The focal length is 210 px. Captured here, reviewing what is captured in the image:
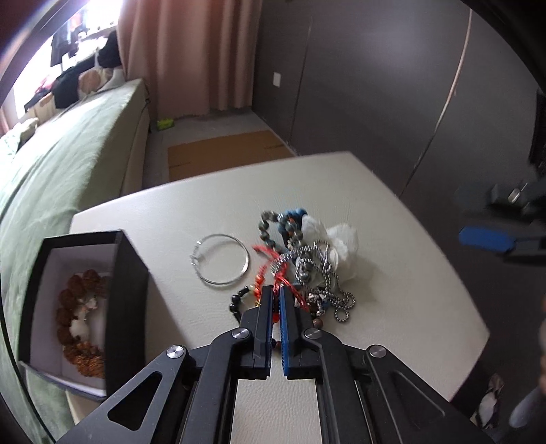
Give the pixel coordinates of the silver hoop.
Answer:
[222,259]

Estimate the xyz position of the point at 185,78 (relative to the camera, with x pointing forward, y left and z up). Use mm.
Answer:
(1023, 599, 1066)

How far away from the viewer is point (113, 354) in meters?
0.078

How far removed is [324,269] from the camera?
6.40 inches

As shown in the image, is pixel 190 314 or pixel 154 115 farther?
pixel 154 115

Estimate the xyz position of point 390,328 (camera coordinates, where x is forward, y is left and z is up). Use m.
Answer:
(0.154, -0.103, -0.081)

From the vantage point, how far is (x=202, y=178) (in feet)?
0.803

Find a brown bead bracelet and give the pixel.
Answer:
(78, 324)

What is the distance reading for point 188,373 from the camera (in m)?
0.058

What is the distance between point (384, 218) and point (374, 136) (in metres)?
0.544

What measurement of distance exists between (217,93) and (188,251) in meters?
1.524

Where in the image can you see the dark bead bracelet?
(239, 300)

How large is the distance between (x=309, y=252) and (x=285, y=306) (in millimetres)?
77

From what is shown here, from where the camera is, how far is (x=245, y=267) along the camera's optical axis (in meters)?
0.179

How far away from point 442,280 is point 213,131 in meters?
1.405

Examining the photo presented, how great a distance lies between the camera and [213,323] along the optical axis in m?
0.147

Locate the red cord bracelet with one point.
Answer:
(283, 270)

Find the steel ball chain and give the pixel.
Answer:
[324, 273]

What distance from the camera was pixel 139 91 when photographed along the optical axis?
75.0 cm

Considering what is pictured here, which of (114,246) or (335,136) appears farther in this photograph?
(335,136)

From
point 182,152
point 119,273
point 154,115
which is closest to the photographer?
point 119,273

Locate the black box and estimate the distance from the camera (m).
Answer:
[126,307], 0.108 m

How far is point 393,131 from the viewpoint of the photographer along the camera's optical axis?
0.532 meters
